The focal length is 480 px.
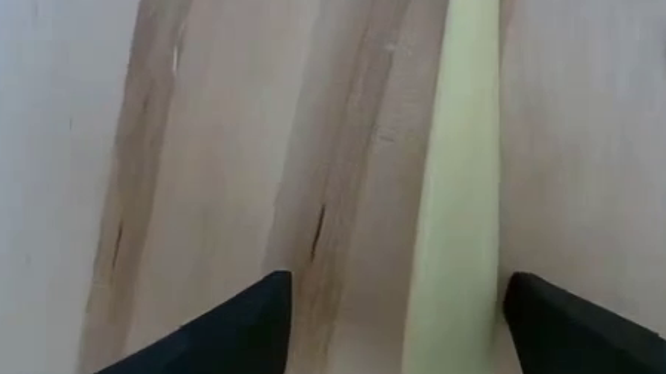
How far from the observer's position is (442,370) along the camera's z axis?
0.097 m

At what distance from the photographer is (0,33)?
0.123 m

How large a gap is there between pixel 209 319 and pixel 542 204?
0.072m

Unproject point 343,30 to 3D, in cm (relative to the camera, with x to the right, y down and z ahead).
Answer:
(0.2, -3.4, 10.8)

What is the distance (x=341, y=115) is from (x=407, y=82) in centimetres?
1.6

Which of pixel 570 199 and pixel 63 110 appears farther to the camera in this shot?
pixel 63 110

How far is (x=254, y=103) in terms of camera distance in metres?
0.112

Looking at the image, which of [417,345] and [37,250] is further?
[37,250]

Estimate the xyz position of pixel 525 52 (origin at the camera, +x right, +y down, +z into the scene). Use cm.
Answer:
(4.1, -2.8, 10.1)

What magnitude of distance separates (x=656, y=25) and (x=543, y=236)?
0.049 meters

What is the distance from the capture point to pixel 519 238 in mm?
102

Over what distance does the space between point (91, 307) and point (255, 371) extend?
0.223ft

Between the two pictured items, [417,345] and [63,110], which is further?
[63,110]

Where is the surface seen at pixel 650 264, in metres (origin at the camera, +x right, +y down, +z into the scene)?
(0.068, 0.017, 0.098)

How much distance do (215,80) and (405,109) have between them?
44 mm

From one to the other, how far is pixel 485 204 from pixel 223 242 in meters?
0.061

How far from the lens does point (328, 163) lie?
4.31 inches

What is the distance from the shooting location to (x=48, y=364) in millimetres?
124

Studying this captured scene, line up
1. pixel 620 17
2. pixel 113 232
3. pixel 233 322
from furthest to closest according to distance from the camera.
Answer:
pixel 113 232, pixel 620 17, pixel 233 322

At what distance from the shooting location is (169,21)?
11.5 cm

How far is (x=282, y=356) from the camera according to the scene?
0.288 ft

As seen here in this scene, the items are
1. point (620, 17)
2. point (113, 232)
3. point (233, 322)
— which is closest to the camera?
point (233, 322)

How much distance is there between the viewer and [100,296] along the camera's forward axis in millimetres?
121
